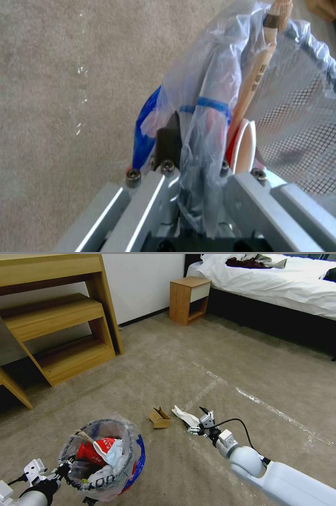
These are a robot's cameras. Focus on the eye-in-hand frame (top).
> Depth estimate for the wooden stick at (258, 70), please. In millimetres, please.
126 millimetres
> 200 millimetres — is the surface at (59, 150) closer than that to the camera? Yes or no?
No
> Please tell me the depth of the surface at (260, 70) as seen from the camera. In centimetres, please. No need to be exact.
13 centimetres
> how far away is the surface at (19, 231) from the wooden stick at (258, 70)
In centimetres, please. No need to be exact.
44 centimetres
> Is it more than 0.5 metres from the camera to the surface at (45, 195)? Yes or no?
No
